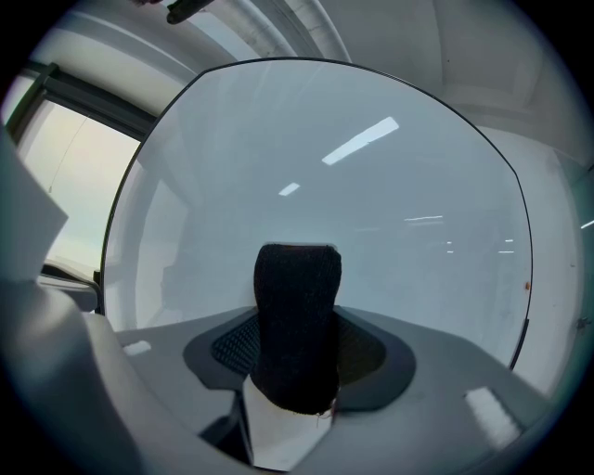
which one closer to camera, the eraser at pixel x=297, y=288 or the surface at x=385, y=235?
It's the eraser at pixel x=297, y=288.

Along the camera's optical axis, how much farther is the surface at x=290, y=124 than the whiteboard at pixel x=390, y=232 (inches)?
Roughly 0.8 inches.

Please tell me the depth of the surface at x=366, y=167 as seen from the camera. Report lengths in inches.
Somewhere near 5.7 inches.

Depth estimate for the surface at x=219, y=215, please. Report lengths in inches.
Depth: 5.3 inches.

